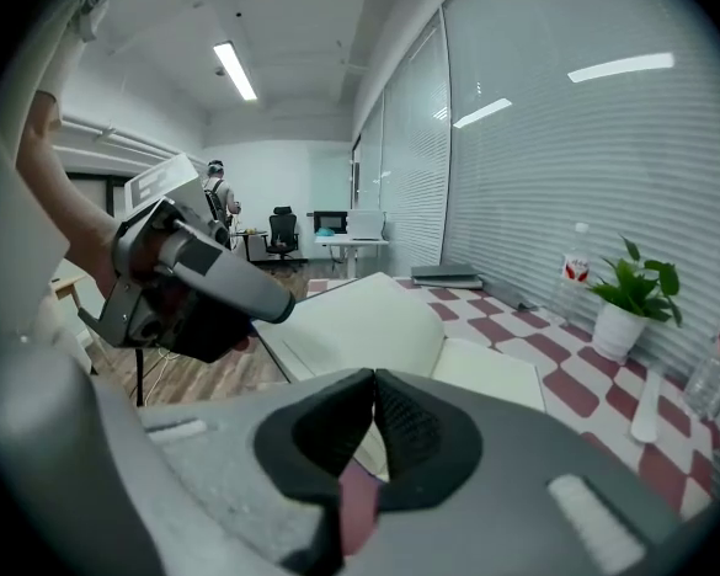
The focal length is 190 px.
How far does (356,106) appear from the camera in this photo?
2.511 metres

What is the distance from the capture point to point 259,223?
335.0 cm

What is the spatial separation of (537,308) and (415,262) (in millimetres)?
820

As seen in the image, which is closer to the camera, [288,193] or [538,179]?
[538,179]

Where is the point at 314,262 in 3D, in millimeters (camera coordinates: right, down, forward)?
(-946, -516, 3793)

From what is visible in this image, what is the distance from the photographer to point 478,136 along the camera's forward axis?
0.515 meters

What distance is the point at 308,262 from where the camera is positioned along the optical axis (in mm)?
3782

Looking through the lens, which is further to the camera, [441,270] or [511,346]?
[441,270]

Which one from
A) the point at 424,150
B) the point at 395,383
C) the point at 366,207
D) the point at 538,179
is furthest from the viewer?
the point at 366,207

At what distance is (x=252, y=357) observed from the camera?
1284 millimetres

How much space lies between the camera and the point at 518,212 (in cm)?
43.7

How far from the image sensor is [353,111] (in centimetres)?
278.1

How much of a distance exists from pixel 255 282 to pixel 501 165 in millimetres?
766

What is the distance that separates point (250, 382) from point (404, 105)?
89.70 inches

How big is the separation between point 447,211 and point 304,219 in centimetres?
323.2

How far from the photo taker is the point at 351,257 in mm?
1619

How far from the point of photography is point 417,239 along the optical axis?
1090mm

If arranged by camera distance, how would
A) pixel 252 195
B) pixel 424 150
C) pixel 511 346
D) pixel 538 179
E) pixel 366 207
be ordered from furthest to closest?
pixel 252 195 → pixel 366 207 → pixel 424 150 → pixel 538 179 → pixel 511 346

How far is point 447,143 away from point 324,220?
1.398 meters

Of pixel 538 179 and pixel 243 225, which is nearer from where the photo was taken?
pixel 538 179

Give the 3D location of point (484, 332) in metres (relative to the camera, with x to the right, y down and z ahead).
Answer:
(0.224, 0.084, 0.293)

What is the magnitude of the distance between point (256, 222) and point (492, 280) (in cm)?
395.1

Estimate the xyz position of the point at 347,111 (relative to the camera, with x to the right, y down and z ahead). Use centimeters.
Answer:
(-31.5, -351.2, 283.7)
